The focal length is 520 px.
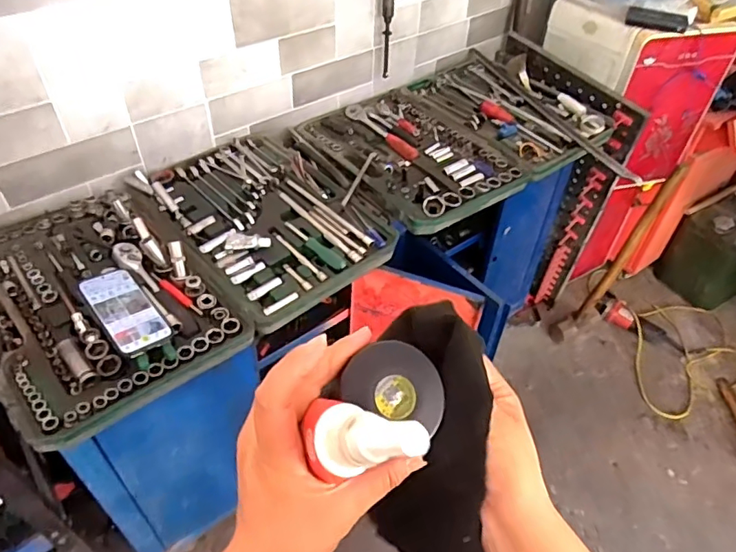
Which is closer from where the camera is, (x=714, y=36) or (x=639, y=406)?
(x=714, y=36)

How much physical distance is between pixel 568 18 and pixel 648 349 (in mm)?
1072

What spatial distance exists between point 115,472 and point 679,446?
1.49 m

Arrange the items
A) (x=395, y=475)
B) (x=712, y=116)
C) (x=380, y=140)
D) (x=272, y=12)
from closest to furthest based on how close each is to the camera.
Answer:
(x=395, y=475) < (x=272, y=12) < (x=380, y=140) < (x=712, y=116)

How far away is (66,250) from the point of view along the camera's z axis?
34.28 inches

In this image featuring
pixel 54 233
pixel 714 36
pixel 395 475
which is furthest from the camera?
pixel 714 36

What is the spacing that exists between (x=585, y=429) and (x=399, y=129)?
1047 mm

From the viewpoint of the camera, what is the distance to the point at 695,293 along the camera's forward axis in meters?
1.89

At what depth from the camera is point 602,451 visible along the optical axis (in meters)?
1.50

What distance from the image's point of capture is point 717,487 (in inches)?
56.04

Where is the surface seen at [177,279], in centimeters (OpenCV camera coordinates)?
(-30.9, 0.5, 84.5)

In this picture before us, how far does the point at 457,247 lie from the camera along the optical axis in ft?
4.50

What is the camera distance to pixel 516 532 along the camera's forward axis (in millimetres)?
314

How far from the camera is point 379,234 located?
3.133 ft

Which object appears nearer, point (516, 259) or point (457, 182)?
point (457, 182)

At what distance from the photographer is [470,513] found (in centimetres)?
31.8

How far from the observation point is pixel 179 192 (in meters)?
1.01

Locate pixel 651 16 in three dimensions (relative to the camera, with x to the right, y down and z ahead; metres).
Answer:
(0.743, -0.680, 1.366)

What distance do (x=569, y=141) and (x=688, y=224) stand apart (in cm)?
93.7

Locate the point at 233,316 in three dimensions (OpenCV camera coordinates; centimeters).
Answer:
(-20.8, 6.3, 80.6)

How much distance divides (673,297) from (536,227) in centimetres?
80.7

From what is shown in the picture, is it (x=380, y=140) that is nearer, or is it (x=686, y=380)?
(x=380, y=140)

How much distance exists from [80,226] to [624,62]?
136.5 centimetres
